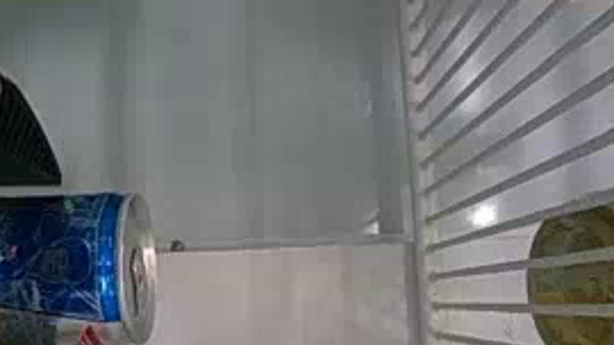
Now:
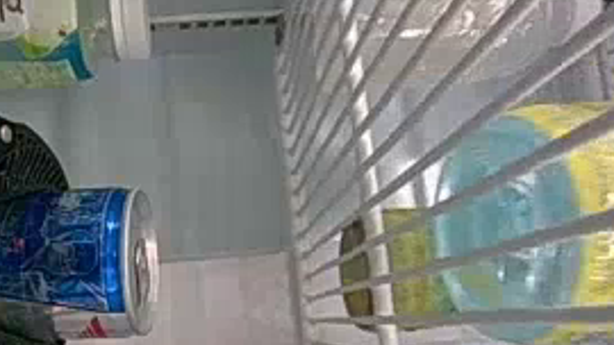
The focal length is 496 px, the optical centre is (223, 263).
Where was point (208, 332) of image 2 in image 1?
[296, 341]
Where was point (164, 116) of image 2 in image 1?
[246, 58]
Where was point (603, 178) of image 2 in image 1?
out of view
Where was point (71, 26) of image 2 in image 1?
out of view
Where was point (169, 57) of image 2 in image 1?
out of view
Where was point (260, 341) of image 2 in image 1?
out of view
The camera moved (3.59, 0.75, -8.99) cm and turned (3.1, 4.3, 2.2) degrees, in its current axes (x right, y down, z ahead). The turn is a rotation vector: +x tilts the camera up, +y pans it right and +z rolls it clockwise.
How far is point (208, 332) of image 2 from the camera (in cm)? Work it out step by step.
Match in image 1: (296, 341)
Lens distortion: small
With the camera's turn undone = (296, 341) rotated by (-3.1, -4.3, -2.2) degrees = (262, 366)
Disparity in x = 262 - 208 = 54 px
Pixels from centre = 262 - 223 = 39 px
Depth = (focal length * move right - pixels from centre * move ahead) / disparity = (496 * 3.59 - 39 * (-8.99)) / 54 = (1780.64 - (-350.61)) / 54 = 2131.25 / 54 = 39.5 cm
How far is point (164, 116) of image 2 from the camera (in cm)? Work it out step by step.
Match in image 1: (246, 58)
Lens distortion: small
With the camera's turn undone = (246, 58) rotated by (-3.1, -4.3, -2.2) degrees = (201, 89)
Disparity in x = 201 - 164 = 37 px
Pixels from centre = 201 - 223 = -22 px
Depth = (focal length * move right - pixels from centre * move ahead) / disparity = (496 * 3.59 - (-22) * (-8.99)) / 37 = (1780.64 - 197.78) / 37 = 1582.86 / 37 = 42.8 cm
